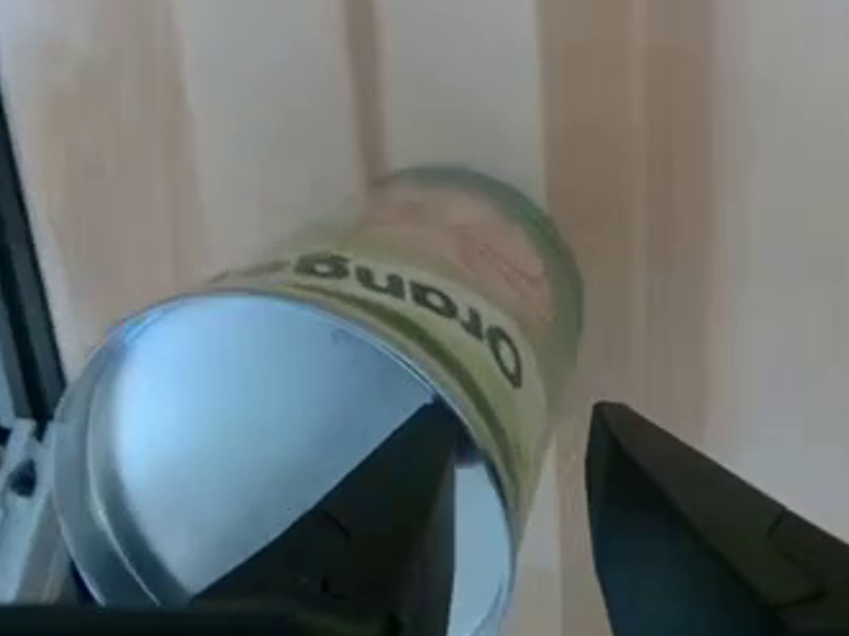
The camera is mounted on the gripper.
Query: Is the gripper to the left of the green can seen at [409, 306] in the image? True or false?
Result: False
